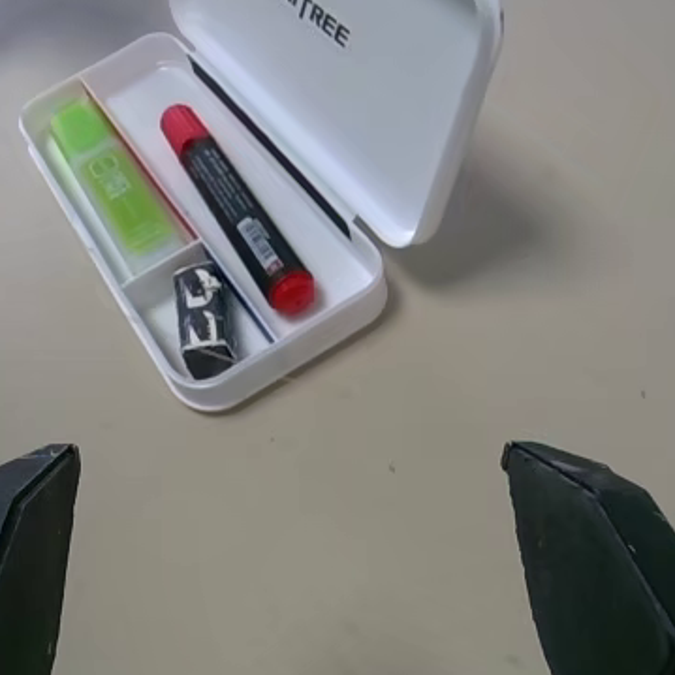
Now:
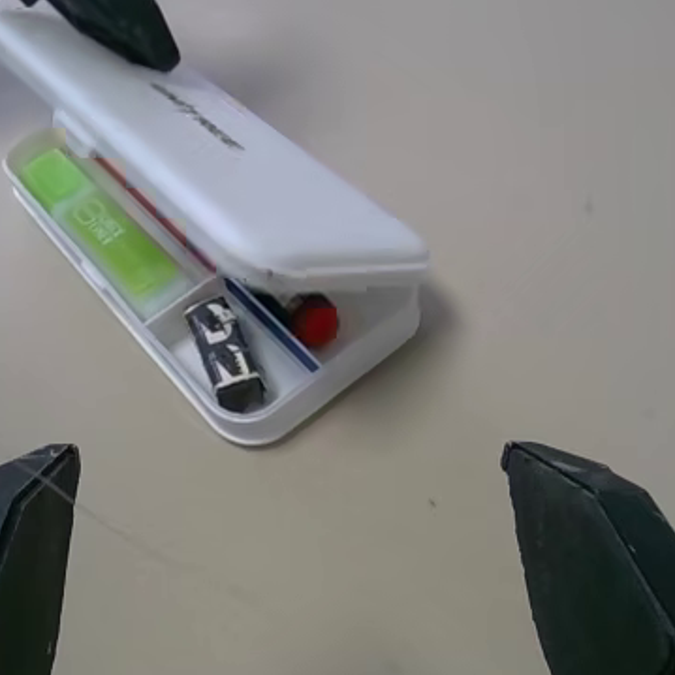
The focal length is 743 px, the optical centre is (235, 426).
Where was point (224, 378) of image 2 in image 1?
[192, 342]
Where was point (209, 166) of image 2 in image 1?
moved
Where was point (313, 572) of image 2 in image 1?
[282, 530]
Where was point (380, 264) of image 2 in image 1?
moved
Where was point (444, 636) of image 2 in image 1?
[407, 587]
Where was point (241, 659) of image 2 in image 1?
[213, 614]
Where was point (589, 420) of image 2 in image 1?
[550, 376]
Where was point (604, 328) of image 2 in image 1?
[567, 287]
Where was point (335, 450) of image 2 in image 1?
[304, 413]
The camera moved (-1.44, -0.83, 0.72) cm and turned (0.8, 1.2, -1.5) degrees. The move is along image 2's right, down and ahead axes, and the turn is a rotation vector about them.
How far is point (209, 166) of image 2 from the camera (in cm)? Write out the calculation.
In image 1: it moved, so can't triangulate
Estimated depth ≈ 22.1 cm
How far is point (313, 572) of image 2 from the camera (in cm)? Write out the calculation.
In image 1: (282, 530)
Lens distortion: small
With the camera's turn undone = (282, 530) rotated by (-0.8, -1.2, 1.5) degrees = (264, 541)
Parallax in x = 264 - 313 = -49 px
Pixels from centre = 264 - 235 = 29 px
Depth = (focal length × move right - pixels from centre × move ahead) / parallax = (743 × (-1.44) - 29 × 0.72) / (-49) = (-1069.92 - 20.88) / (-49) = -1090.8 / (-49) = 22.3 cm
